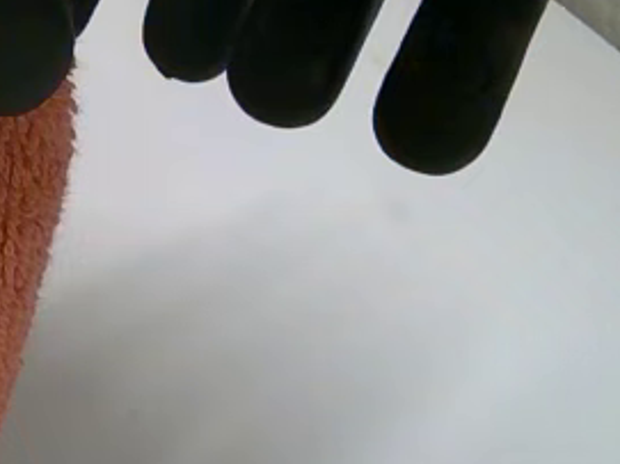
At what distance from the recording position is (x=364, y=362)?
34.0cm

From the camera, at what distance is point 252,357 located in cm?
31.5

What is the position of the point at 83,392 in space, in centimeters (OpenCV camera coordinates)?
(-6.9, 4.9, 27.3)

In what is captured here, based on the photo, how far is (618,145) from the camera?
57.0 centimetres

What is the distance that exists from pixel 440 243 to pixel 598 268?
0.314 feet

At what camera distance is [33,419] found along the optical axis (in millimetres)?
262

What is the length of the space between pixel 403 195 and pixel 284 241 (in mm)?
80

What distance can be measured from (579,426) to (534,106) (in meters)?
0.224

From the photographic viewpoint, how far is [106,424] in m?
0.271

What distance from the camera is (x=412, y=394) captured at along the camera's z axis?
34.4cm

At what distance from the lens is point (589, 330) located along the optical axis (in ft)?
1.385

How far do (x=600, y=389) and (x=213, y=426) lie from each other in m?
0.183

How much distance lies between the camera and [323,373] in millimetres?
328

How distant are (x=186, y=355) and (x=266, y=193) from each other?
9.3 cm

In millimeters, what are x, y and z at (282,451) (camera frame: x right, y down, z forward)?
(-10, 70, 300)

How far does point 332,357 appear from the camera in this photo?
13.14 inches

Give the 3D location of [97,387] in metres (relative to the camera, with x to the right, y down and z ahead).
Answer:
(-0.065, 0.048, 0.276)

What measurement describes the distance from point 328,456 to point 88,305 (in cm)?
9.3
